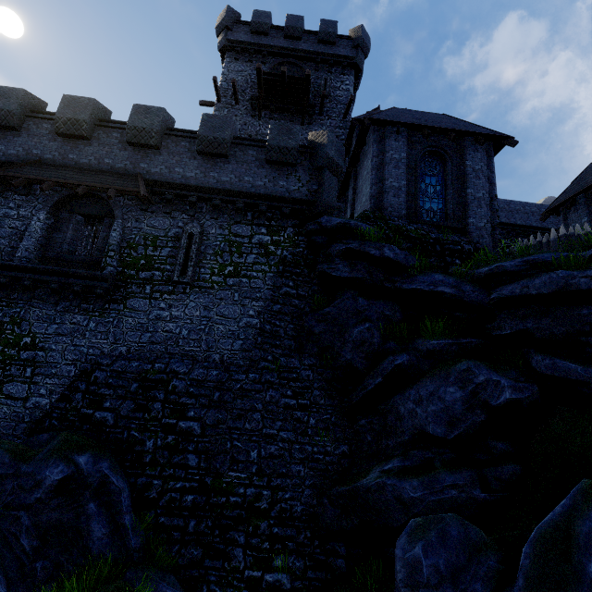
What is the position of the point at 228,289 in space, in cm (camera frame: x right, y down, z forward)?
(-276, -28, 1202)

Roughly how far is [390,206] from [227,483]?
12376mm

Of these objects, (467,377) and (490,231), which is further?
(490,231)

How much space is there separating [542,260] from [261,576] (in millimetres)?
12528

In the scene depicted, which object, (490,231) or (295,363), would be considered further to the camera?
(490,231)

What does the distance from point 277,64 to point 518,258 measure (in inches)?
884

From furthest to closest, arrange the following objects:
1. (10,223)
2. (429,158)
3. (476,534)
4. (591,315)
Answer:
(429,158)
(10,223)
(591,315)
(476,534)

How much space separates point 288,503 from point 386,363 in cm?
544

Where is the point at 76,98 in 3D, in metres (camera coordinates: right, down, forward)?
(-9.47, -8.52, 12.77)

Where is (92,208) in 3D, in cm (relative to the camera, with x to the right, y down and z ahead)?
(-883, -380, 1287)

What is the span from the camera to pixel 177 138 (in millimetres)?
13164

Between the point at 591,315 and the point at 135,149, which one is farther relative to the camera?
the point at 135,149

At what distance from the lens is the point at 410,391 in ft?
28.9

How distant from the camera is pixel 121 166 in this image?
12.7m

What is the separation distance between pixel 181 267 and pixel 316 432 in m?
8.13

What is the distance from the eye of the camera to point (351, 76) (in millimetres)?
22438

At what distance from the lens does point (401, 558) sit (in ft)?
15.3

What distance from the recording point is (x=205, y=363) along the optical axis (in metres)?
11.1

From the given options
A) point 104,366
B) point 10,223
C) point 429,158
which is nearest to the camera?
point 104,366

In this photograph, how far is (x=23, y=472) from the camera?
7863mm

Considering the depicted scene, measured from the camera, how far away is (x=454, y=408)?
7570 mm

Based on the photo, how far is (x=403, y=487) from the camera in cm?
742

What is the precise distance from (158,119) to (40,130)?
5219 mm
